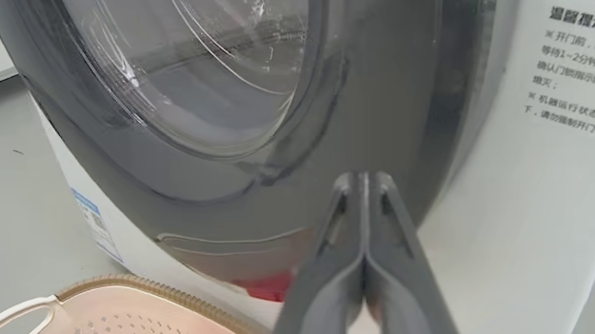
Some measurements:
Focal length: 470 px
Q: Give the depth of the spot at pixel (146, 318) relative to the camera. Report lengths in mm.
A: Around 488 mm
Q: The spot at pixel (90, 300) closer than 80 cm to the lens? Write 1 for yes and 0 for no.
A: 1
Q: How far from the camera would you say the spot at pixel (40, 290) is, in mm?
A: Around 658 mm
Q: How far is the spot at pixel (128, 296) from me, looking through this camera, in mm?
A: Around 478 mm
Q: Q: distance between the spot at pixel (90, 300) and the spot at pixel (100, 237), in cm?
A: Around 19.6 cm
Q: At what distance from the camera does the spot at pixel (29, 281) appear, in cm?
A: Around 67.4 cm
